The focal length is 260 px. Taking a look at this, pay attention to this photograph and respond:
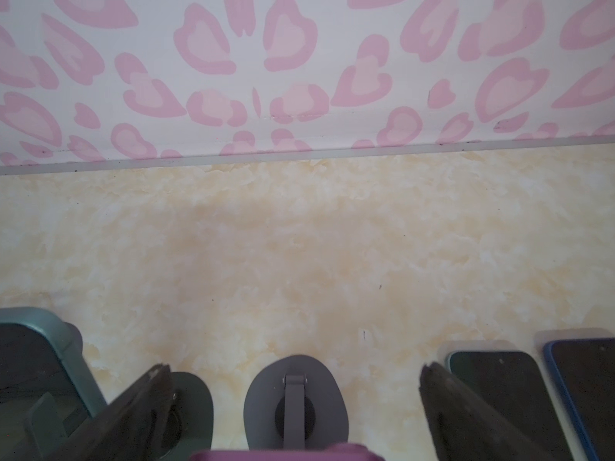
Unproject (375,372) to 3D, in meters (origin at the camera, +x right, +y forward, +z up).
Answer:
(0.059, 0.227, -0.116)

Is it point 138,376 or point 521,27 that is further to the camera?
point 521,27

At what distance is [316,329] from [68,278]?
278mm

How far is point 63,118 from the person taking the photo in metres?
0.324

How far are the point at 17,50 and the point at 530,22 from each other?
0.532 m

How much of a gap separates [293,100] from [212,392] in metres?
0.309

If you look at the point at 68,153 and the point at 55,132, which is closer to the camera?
the point at 55,132

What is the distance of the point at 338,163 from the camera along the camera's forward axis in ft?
1.135

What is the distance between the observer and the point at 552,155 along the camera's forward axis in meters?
0.345

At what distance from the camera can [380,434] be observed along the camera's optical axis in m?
0.206

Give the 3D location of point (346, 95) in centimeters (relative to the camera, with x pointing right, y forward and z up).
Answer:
(4.6, 32.0, 15.5)

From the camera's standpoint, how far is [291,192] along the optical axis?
1.065 feet

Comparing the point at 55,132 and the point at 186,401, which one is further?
the point at 55,132

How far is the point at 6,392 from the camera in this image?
98mm

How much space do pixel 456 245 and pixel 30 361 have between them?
32.9 cm

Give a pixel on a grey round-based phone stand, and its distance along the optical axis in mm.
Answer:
(294, 402), 202 mm

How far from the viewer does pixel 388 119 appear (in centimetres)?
35.0

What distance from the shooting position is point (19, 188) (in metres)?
0.337
